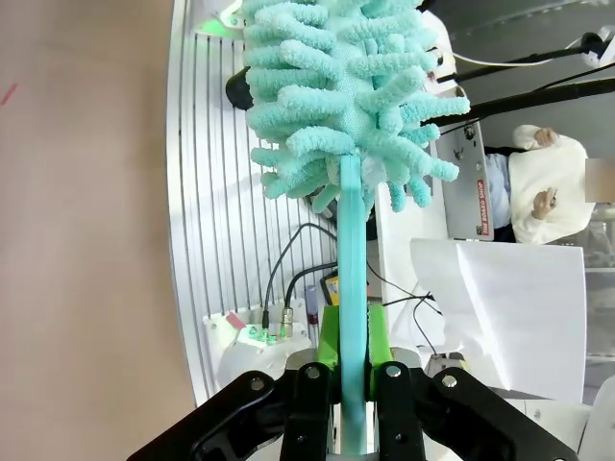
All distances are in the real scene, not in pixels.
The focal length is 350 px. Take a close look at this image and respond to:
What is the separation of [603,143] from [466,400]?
2.509 metres

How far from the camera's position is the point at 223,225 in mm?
667

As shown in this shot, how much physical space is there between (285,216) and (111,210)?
1.346 ft

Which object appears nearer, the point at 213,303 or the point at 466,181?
the point at 213,303

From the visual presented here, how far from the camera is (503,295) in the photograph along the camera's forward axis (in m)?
0.612

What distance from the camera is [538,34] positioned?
1.731 meters

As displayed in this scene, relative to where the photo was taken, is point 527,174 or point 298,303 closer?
point 298,303

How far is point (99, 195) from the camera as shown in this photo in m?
0.396

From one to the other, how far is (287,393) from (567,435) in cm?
38.5

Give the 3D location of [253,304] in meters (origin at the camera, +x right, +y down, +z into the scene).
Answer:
(-0.112, 0.142, 0.698)

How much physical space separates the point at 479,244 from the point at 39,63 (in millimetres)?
757

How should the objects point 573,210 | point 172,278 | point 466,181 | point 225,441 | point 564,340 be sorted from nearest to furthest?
point 225,441, point 172,278, point 564,340, point 466,181, point 573,210

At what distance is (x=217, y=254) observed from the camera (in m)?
0.657

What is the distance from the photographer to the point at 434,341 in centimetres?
88.0

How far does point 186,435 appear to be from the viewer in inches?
2.96

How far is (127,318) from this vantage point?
0.414 meters

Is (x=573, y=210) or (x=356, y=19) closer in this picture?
(x=356, y=19)

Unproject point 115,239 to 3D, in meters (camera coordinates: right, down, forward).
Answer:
(-0.253, 0.005, 0.410)

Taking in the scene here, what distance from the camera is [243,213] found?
69.7 centimetres

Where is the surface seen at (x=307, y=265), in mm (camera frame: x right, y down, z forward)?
(-1, 68, 787)

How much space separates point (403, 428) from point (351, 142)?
3.67 inches

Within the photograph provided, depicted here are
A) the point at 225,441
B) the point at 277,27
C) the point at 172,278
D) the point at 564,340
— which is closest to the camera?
the point at 225,441

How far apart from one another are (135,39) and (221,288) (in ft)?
1.543
